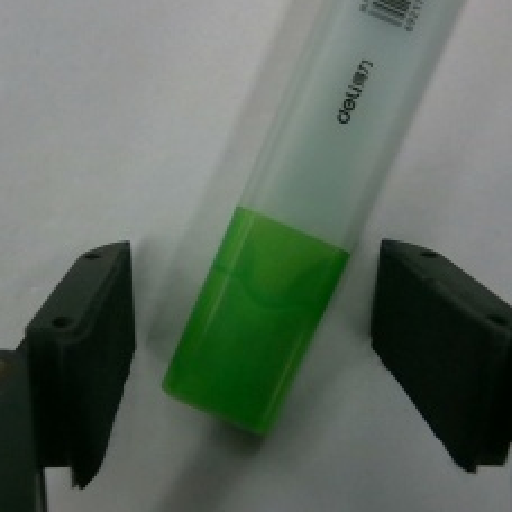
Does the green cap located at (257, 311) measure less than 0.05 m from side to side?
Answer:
yes
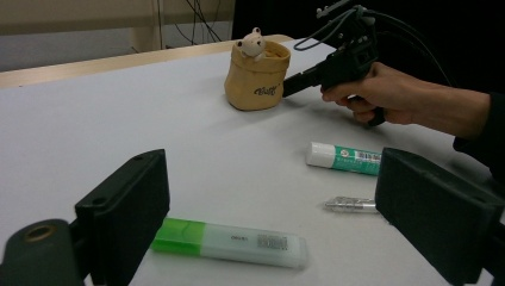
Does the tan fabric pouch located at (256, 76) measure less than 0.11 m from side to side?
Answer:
yes
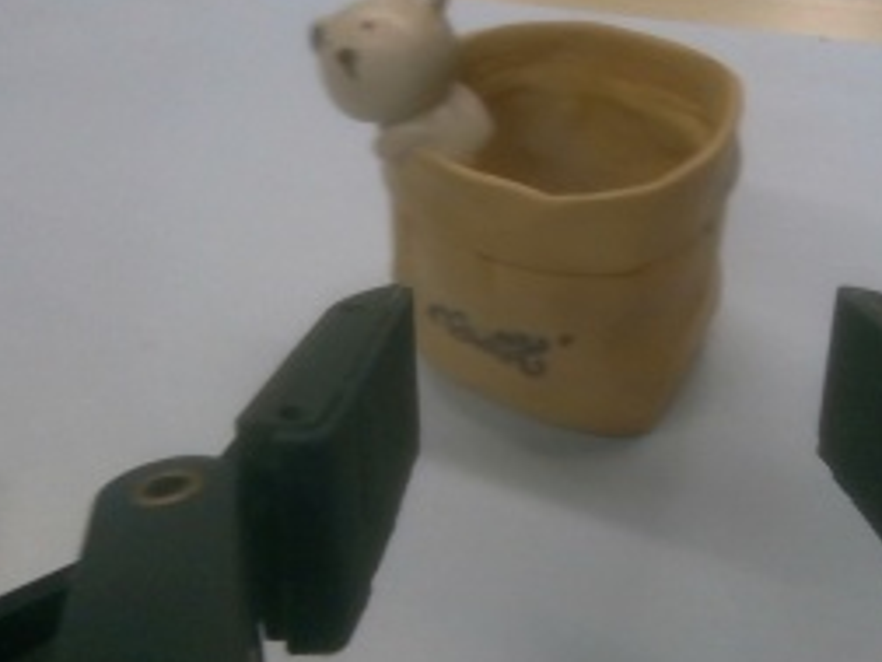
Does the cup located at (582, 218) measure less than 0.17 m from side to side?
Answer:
yes
